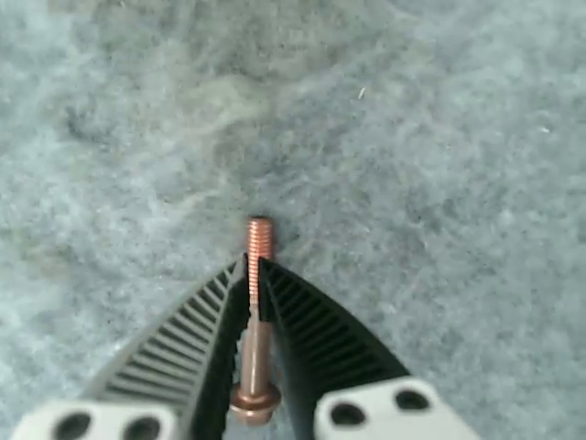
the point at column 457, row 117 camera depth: 14.0 centimetres
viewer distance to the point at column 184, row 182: 14.8 centimetres
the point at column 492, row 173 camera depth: 14.3 centimetres
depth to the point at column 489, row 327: 15.4 centimetres
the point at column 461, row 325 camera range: 15.4 centimetres
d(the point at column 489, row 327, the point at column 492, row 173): 5.7 centimetres
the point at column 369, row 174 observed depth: 14.4 centimetres
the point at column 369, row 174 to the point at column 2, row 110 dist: 13.2 centimetres
